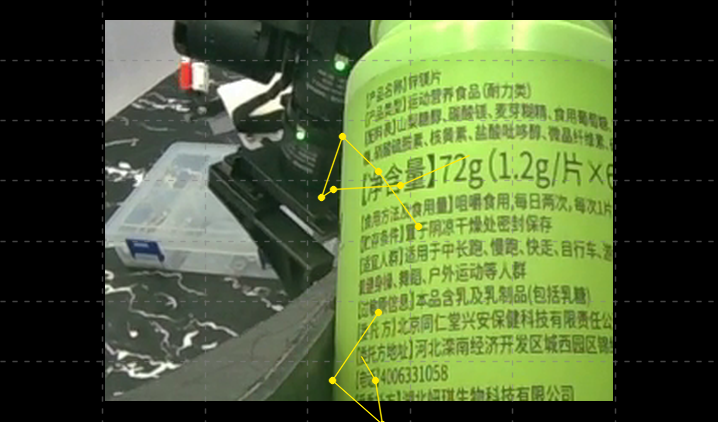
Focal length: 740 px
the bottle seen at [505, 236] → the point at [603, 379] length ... 0.8 inches
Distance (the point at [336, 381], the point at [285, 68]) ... 14.0 inches
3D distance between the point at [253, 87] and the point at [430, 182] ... 16.7 inches
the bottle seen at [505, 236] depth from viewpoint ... 3.5 inches
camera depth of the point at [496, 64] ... 3.7 inches
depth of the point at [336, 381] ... 3.9 inches
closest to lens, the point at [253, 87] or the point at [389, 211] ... The point at [389, 211]
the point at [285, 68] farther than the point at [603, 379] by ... 13.8 inches
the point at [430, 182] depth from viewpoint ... 3.7 inches
